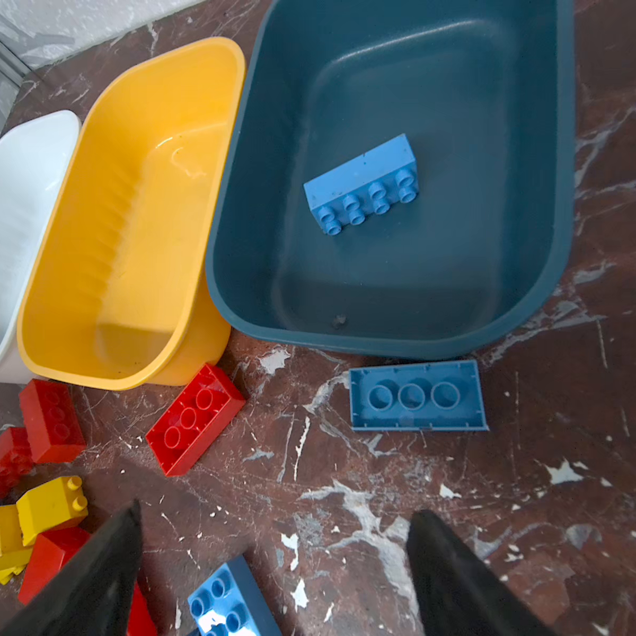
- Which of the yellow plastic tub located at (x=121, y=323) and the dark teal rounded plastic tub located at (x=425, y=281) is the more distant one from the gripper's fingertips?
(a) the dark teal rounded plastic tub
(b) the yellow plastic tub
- b
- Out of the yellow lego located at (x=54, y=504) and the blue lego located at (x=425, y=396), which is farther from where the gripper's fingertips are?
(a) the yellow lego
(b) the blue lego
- a
